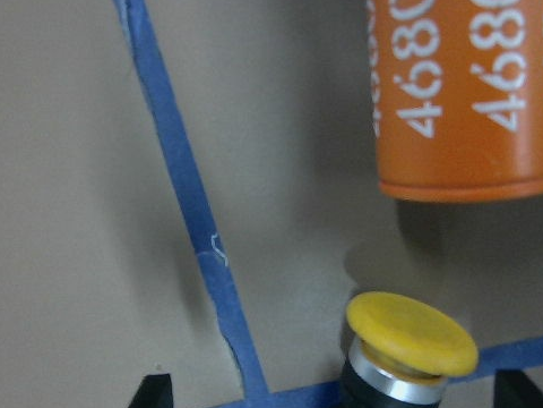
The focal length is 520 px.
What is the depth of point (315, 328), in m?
0.175
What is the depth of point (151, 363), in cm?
18.4
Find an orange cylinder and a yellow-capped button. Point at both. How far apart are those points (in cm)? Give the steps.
Orange cylinder: pixel (464, 3), depth ≈ 10.9 cm
Yellow-capped button: pixel (399, 326), depth ≈ 14.5 cm
Difference in the image plane ≈ 7.6 cm
Depth difference = 14.5 - 10.9 = 3.6 cm
Straight-line distance = √(difference in the image plane² + depth difference²) = √(7.6² + 3.6²) = 8.4 cm
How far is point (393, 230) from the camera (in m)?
0.166
